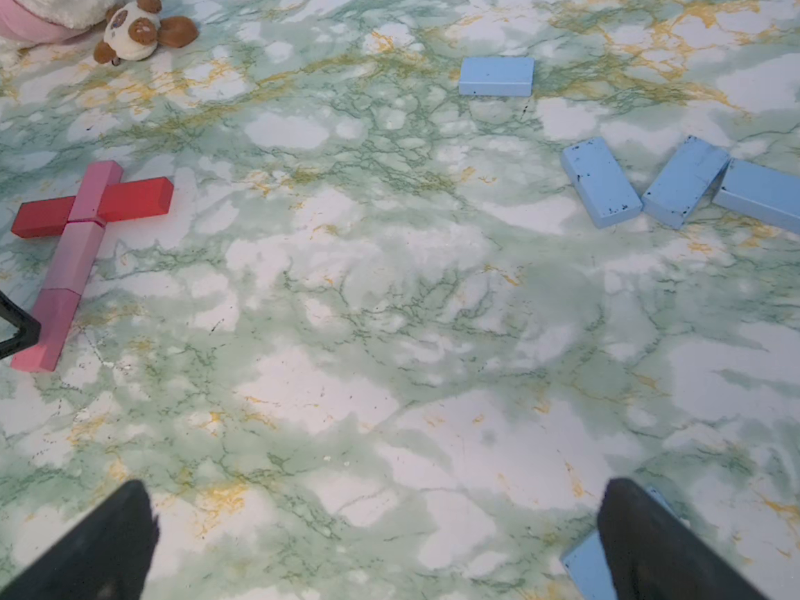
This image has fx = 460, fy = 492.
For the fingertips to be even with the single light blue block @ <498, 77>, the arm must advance 34 cm.
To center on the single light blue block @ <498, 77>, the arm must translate right.
